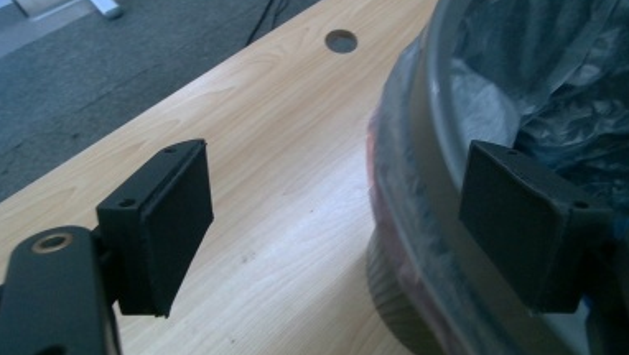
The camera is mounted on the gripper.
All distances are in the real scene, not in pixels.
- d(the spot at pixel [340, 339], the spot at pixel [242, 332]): 96 millimeters
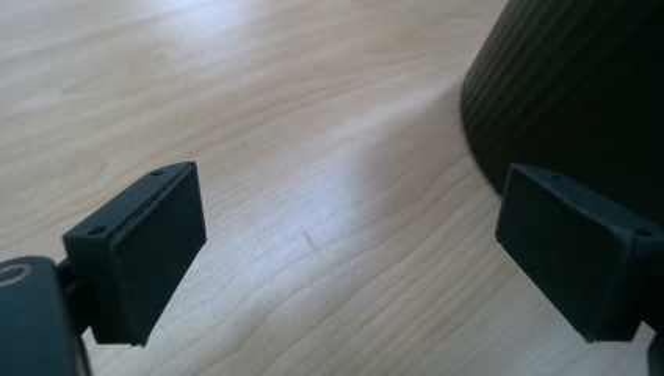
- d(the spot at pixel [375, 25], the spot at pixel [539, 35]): 138 millimeters
